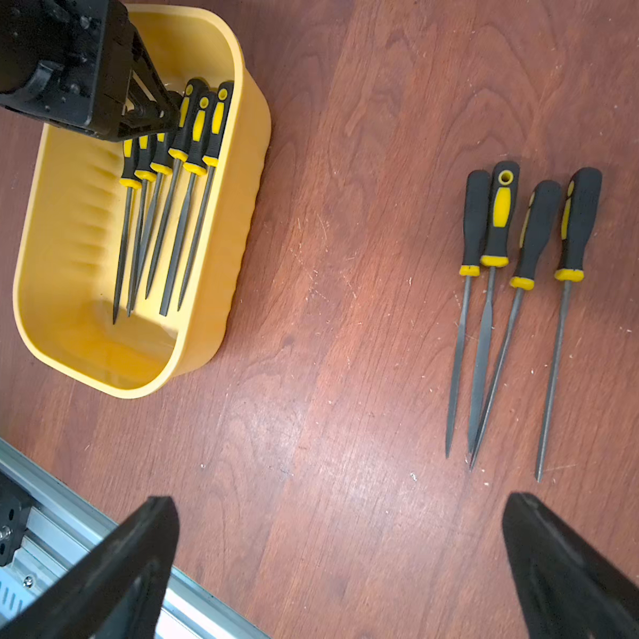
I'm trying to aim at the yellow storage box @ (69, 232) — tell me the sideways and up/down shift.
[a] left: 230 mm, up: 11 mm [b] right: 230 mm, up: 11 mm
[a] left: 230 mm, up: 11 mm
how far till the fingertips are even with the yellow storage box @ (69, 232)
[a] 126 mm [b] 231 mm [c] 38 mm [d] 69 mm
[b] 231 mm
